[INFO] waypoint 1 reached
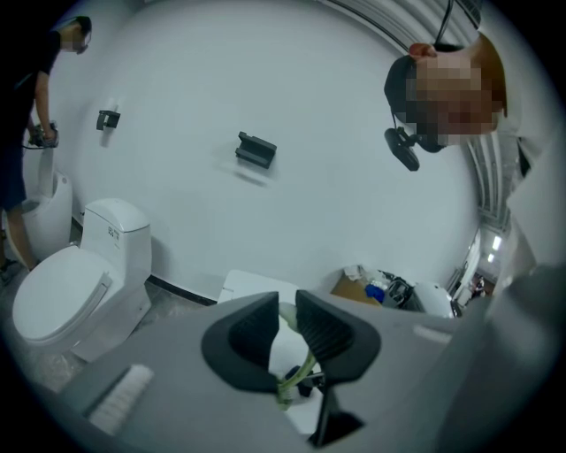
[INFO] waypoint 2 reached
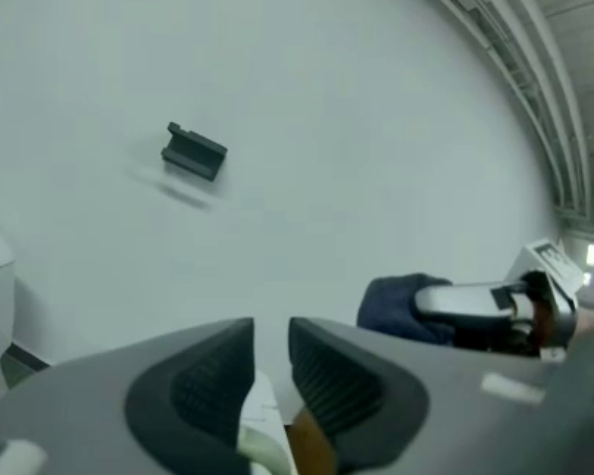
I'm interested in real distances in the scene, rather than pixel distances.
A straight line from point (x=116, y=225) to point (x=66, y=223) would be 184 millimetres long.
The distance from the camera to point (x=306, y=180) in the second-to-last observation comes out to 650 millimetres.
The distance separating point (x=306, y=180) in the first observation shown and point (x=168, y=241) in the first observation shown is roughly 896 millimetres.
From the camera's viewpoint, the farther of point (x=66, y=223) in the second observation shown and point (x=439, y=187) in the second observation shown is point (x=439, y=187) in the second observation shown.
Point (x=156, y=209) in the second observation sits 584 millimetres from the camera.
